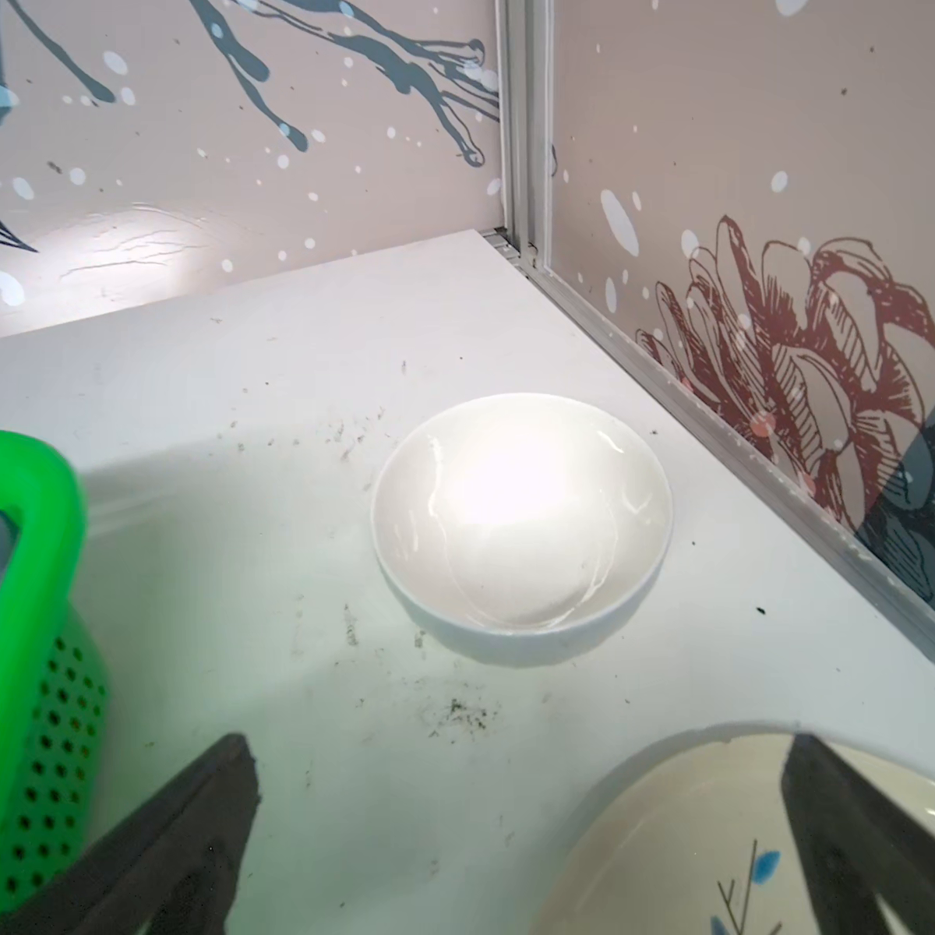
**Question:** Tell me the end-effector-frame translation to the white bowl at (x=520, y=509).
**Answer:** 0.1 centimetres right; 6.0 centimetres down; 18.0 centimetres forward

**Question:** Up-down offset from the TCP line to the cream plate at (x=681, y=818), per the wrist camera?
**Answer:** 9.9 centimetres down

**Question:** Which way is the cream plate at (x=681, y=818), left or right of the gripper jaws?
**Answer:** Right

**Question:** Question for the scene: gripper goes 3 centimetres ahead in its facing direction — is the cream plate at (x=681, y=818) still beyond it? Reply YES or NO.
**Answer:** YES

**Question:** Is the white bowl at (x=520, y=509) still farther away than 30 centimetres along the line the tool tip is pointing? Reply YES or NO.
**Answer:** NO

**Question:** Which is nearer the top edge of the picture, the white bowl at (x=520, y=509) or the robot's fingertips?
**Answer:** The white bowl at (x=520, y=509)

